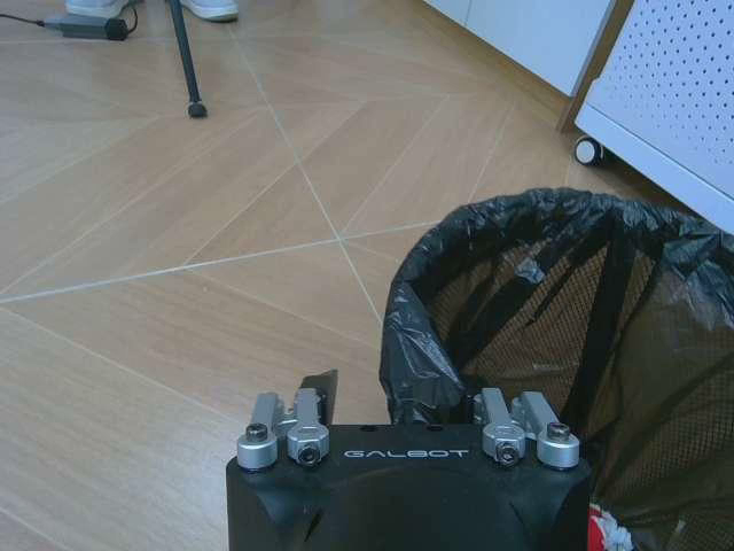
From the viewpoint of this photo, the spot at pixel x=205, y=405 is 42.1 cm away.
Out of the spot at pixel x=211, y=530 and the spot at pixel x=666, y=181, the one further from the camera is the spot at pixel x=666, y=181.
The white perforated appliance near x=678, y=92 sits 64.9 cm from the camera.
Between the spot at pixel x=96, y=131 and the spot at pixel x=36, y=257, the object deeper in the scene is the spot at pixel x=96, y=131.
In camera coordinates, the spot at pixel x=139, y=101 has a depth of 83.0 cm.
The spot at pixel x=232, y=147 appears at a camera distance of 75.1 cm.
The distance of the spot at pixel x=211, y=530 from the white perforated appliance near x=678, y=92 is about 79.7 cm.
